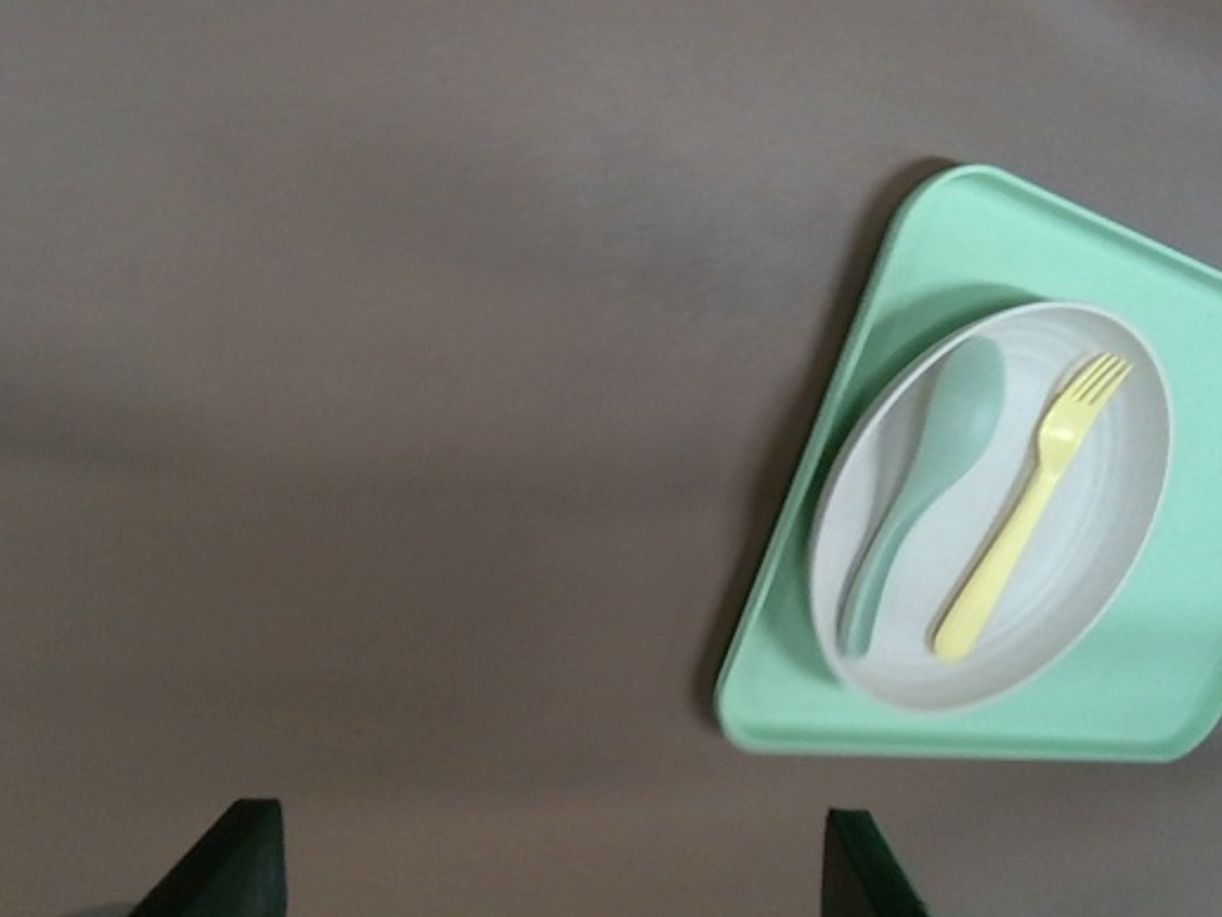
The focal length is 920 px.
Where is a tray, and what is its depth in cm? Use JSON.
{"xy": [979, 242], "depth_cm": 37.3}
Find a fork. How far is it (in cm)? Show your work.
Pixel: (1086, 395)
Edges: (939, 653), (1109, 353)
Size in the image = sqrt((1109 - 939)**2 + (653 - 353)**2) = 345 px
Physical size ~ 15.7 cm
Depth = focal length * physical size / size in the image = 920 * 15.7 / 345 = 41.9 cm
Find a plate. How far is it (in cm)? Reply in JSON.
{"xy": [1095, 525], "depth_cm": 45.4}
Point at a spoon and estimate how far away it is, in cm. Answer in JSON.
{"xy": [965, 407], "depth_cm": 36.3}
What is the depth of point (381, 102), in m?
0.273
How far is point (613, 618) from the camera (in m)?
0.377
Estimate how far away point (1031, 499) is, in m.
0.429
